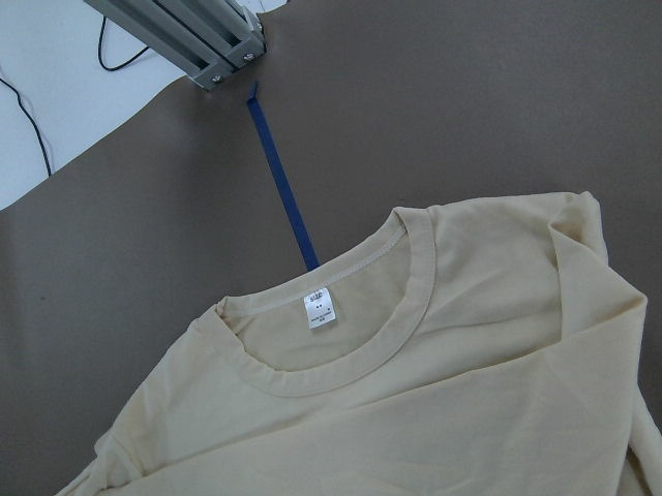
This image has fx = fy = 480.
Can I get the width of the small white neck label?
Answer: Approximately 2.0 cm.
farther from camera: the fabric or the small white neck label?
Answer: The small white neck label.
